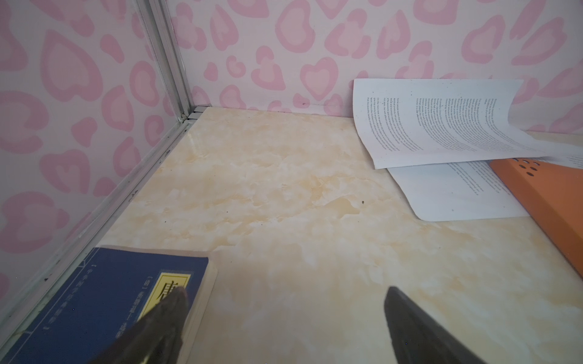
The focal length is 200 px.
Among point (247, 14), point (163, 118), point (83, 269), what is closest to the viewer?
point (83, 269)

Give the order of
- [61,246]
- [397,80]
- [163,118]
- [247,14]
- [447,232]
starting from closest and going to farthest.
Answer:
[447,232] < [61,246] < [247,14] < [397,80] < [163,118]

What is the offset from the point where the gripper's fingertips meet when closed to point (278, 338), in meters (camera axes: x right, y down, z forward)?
(-0.003, 0.064, 0.066)

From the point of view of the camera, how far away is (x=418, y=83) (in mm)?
389

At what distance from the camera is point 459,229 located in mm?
234

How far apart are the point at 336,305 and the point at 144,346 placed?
0.494 feet

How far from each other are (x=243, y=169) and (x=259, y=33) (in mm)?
244

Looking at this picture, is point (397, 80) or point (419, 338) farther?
point (397, 80)

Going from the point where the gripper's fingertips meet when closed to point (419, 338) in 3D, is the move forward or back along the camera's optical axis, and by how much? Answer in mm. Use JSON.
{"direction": "back", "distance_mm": 23}

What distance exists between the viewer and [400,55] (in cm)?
36.4

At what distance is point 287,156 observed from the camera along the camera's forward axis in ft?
1.052

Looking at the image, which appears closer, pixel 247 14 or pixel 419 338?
pixel 419 338

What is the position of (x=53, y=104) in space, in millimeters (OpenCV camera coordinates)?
(-271, -85, 240)

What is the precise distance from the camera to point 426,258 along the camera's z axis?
8.25 inches

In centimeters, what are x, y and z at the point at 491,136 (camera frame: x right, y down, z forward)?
(37.2, -7.5, 36.7)

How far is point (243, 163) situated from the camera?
0.309 metres

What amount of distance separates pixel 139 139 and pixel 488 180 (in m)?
0.560

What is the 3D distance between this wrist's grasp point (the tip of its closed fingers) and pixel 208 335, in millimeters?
112

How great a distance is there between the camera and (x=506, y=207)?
0.258m

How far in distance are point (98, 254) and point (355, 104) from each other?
0.455 metres

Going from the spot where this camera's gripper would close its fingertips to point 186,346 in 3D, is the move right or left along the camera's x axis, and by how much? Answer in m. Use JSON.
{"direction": "left", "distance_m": 0.072}

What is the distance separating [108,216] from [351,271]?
13.02 inches

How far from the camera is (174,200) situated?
0.258 meters

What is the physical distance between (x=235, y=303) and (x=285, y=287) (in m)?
0.045

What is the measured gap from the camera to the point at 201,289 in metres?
0.171

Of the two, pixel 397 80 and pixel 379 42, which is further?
pixel 397 80

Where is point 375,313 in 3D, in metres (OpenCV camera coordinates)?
(0.077, 0.103, 0.171)
